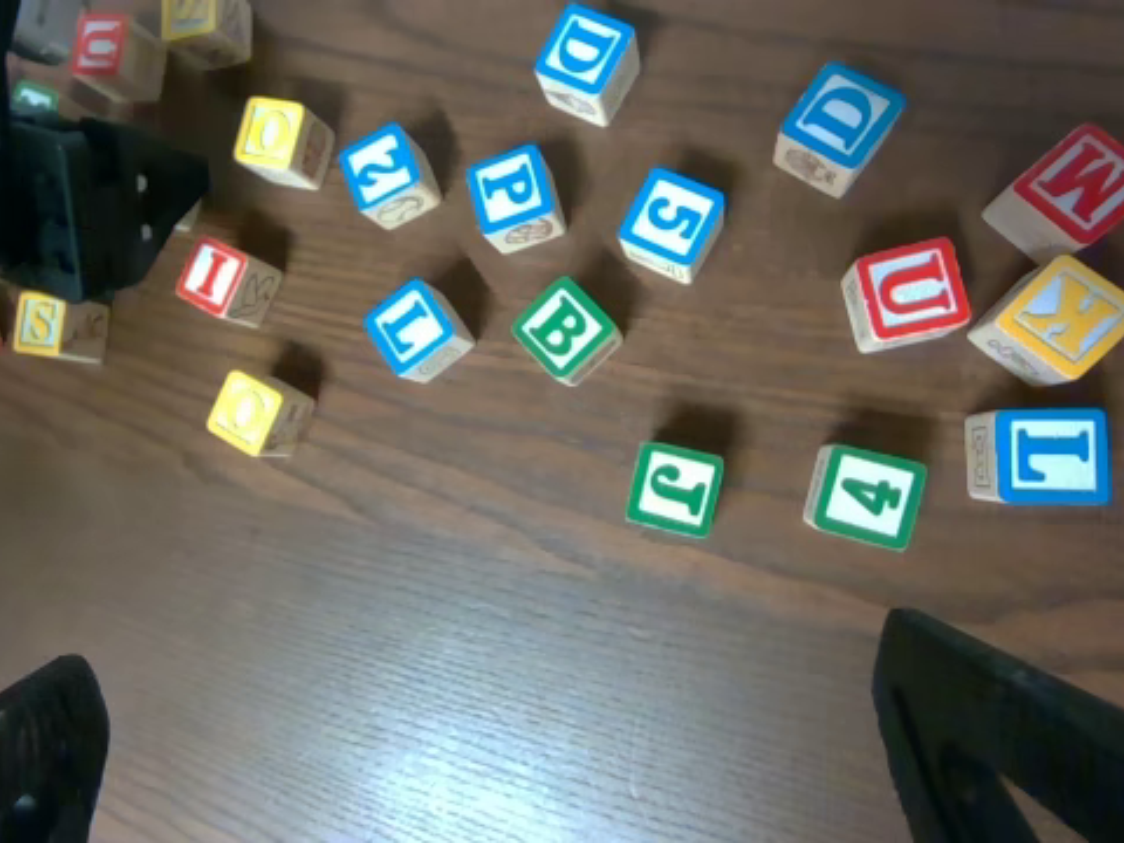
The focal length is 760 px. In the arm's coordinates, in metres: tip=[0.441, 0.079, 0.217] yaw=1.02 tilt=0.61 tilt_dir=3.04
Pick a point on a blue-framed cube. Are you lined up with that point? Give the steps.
Blue-framed cube: at (1045, 457)
Going straight down, the gripper lands at: (627, 564)
Offset right in the picture ≈ 0.136 m
Offset up in the picture ≈ 0.039 m
Picture right, in the arm's axes = (cos(yaw), sin(yaw)) = (cos(1.02), sin(1.02)) = (0.523, 0.852)
Picture up, in the arm's axes = (-sin(yaw), cos(yaw)) = (-0.852, 0.523)
Move = offset right · picture right + offset up · picture up = 0.136 · (0.523, 0.852) + 0.039 · (-0.852, 0.523) = (0.038, 0.136) m
Goal = tip + move = (0.441, 0.079) + (0.038, 0.136) = (0.479, 0.215) m
Length of the move = √(0.038² + 0.136²) = 0.141 m
Lined up (within 0.02 m)? 0.141 ≥ 0.02, so no
